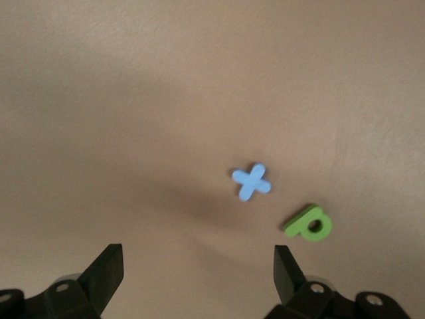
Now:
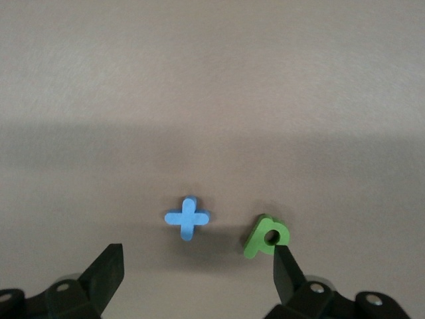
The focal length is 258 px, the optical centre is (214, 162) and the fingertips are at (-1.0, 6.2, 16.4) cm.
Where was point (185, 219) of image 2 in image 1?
[249, 181]
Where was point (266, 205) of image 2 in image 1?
[320, 196]
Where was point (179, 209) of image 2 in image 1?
[248, 171]
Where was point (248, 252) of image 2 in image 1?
[288, 231]
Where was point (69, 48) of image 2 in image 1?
out of view
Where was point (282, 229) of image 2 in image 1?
[327, 222]
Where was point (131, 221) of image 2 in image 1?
[200, 166]
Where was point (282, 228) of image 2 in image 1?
[327, 221]
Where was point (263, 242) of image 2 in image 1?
[306, 227]
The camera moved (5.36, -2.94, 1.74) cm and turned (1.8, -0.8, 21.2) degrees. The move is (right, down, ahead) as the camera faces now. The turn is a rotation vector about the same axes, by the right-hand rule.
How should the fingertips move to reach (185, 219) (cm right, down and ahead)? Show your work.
In image 1: (249, 181)
Lens distortion: small
Corrected for the turn = (249, 181) rotated by (-1.8, 0.8, -21.2) degrees = (259, 174)
Disparity in x = 259 - 185 = 74 px
Pixels from centre = 259 - 214 = 45 px
Depth = (focal length × move right - pixels from centre × move ahead) / disparity = (258 × 5.36 - 45 × 1.74) / 74 = (1382.88 - 78.3) / 74 = 1304.58 / 74 = 17.6 cm
Right of the camera = (x - centre x) × depth / focal length = (185 - 214) × 17.6 / 258 = -2.0 cm
Down from the camera = (y - centre y) × depth / focal length = (219 - 162) × 17.6 / 258 = 3.9 cm
From the fingertips = (right, down, depth) - fingertips = (-2.0, 3.9, 17.6) - (-1.0, 6.2, 16.4) = (-1.0, -2.3, 1.2) cm
Between the fingers? no
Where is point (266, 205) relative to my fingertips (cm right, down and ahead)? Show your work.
In image 1: (320, 196)
Lens distortion: small
Corrected for the turn = (320, 196) rotated by (-1.8, 0.8, -21.2) degrees = (331, 163)
Disparity in x = 331 - 266 = 65 px
Pixels from centre = 331 - 214 = 117 px
Depth = (focal length × move right - pixels from centre × move ahead) / disparity = (258 × 5.36 - 117 × 1.74) / 65 = (1382.88 - 203.58) / 65 = 1179.3 / 65 = 18.1 cm
Right of the camera = (x - centre x) × depth / focal length = (266 - 214) × 18.1 / 258 = 3.6 cm
Down from the camera = (y - centre y) × depth / focal length = (205 - 162) × 18.1 / 258 = 3.0 cm
From the fingertips = (right, down, depth) - fingertips = (3.6, 3.0, 18.1) - (-1.0, 6.2, 16.4) = (4.6, -3.2, 1.7) cm
Between the fingers? no
